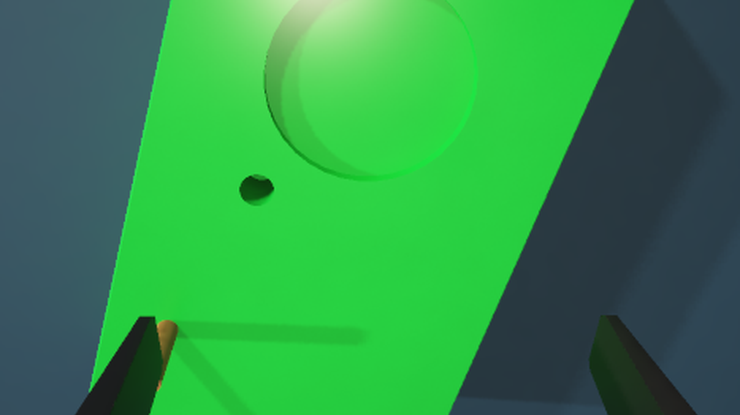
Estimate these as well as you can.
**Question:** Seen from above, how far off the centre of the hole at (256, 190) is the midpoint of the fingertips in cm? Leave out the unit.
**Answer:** 2.9

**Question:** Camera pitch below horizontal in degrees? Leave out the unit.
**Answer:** 64

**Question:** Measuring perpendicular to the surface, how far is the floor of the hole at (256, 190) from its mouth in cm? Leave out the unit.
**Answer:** 1.8

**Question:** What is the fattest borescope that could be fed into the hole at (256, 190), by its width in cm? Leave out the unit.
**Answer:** 0.9

